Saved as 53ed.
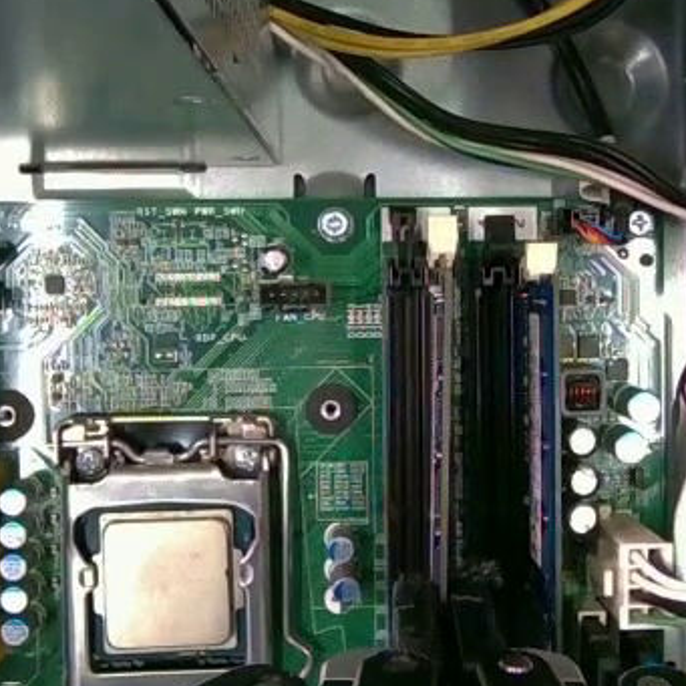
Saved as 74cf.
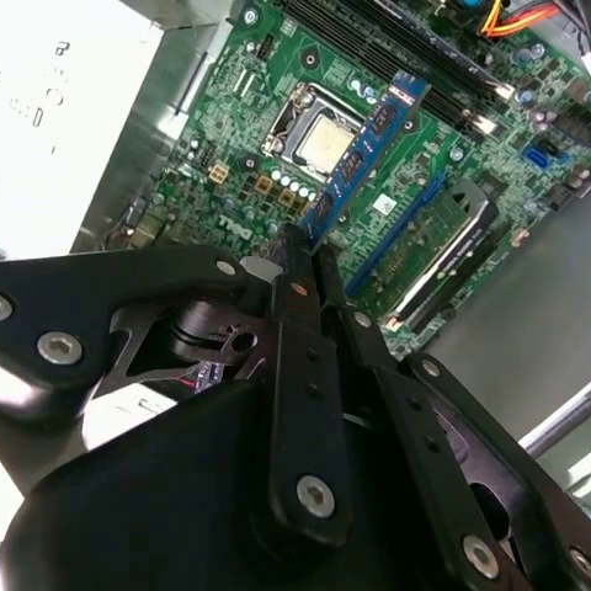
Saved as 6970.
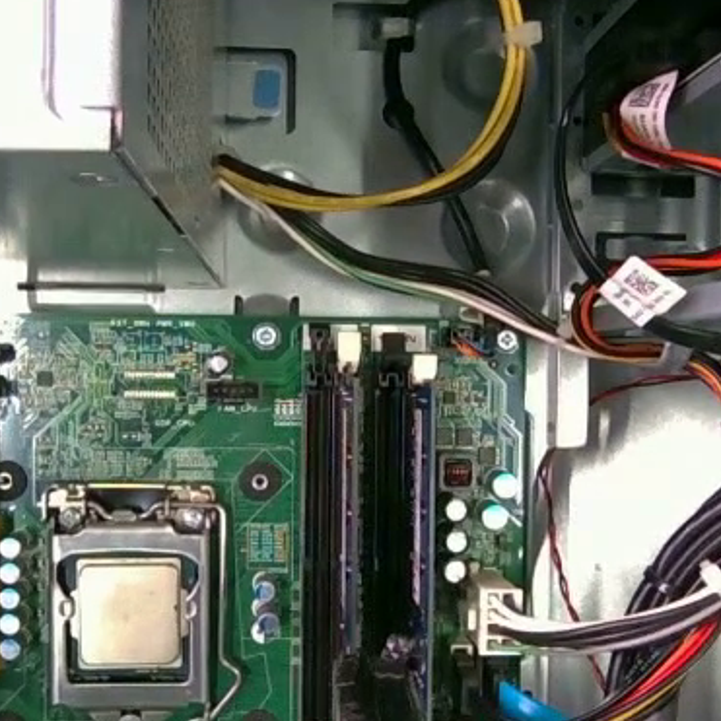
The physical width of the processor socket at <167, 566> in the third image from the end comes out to 30 mm.
